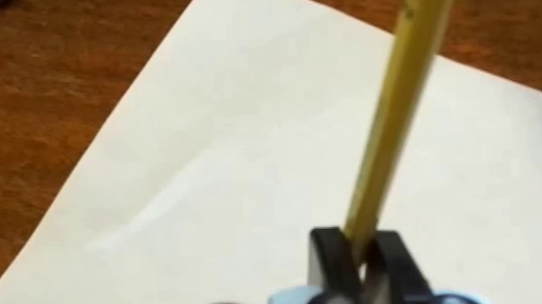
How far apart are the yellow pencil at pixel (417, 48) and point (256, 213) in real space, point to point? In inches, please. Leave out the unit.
5.8

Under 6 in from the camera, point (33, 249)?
No.

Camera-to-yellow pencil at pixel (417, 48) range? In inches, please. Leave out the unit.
4.5

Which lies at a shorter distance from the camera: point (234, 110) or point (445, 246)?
point (445, 246)

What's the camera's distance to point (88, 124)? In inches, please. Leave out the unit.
11.1

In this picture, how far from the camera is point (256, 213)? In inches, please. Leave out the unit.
10.0

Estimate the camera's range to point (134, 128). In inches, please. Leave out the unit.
10.9

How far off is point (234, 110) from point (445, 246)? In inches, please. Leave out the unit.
3.7

